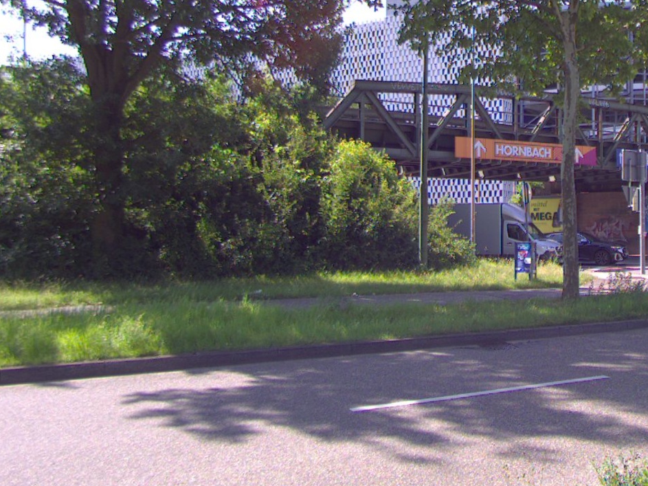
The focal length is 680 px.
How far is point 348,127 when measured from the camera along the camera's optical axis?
32959 millimetres

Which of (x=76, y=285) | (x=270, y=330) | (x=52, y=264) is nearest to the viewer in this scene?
(x=270, y=330)

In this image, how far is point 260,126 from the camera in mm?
25576

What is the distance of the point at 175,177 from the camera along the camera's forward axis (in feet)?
68.2

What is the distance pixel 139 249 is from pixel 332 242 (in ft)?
18.5

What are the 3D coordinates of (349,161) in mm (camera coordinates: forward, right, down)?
(26719, 1040, -3076)

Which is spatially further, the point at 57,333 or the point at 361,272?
the point at 361,272

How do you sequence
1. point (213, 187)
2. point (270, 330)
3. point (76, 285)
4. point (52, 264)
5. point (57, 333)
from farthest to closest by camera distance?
point (213, 187) > point (52, 264) > point (76, 285) > point (270, 330) > point (57, 333)

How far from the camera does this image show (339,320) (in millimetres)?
10475

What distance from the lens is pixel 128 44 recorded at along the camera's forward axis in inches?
857

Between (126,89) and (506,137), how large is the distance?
773 inches

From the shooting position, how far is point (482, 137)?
33.6 meters

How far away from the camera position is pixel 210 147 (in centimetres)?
2057

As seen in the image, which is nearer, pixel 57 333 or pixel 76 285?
pixel 57 333

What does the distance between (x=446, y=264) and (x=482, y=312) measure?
9.46m

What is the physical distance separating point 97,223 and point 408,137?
1663 cm

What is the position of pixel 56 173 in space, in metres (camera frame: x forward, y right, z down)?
(19.33, -6.85, -1.77)

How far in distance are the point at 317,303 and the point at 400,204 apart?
12989 mm

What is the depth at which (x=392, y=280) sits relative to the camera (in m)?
17.9

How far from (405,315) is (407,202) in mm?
15587

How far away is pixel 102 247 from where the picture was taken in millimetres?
20335

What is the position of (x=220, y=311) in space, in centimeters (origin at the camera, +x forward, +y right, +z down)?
(1141, -159, 105)

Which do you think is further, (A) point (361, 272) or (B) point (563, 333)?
(A) point (361, 272)
